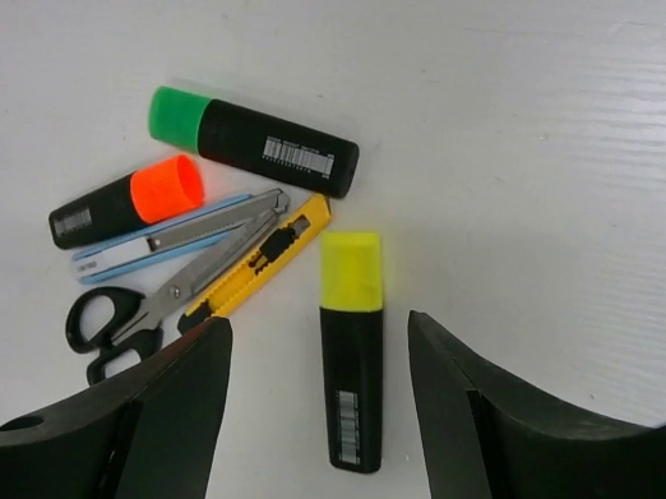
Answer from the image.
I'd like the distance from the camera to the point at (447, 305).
0.204 meters
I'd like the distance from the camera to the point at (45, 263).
0.306 meters
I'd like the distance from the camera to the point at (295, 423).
0.239 meters
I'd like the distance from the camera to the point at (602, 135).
0.176 meters
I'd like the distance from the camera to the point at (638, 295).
0.174 meters
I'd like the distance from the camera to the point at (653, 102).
0.168 meters
